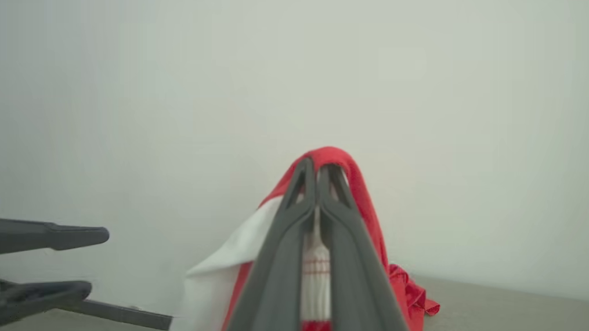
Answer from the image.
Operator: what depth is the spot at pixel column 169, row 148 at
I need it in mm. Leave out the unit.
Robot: 585
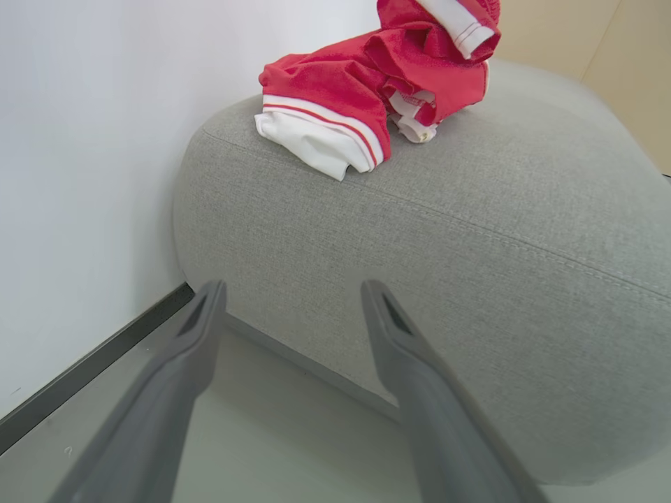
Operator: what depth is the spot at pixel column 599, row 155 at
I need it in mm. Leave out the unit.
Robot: 356
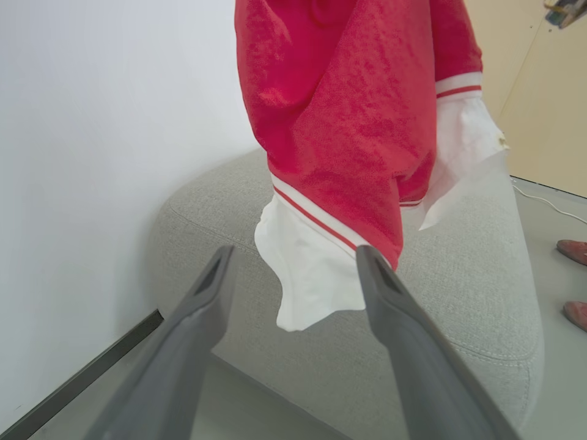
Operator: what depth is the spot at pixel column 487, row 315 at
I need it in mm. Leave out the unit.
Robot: 311
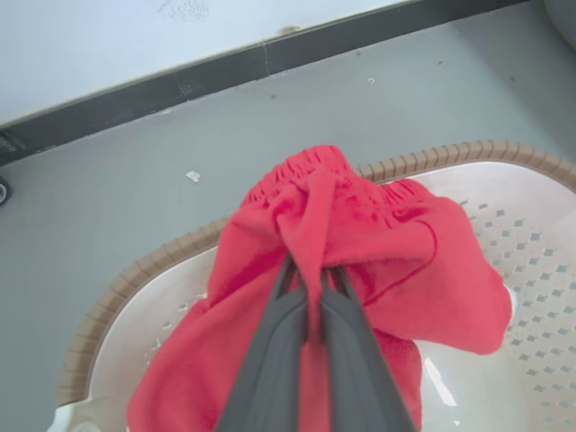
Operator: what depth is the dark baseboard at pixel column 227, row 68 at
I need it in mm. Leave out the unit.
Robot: 406
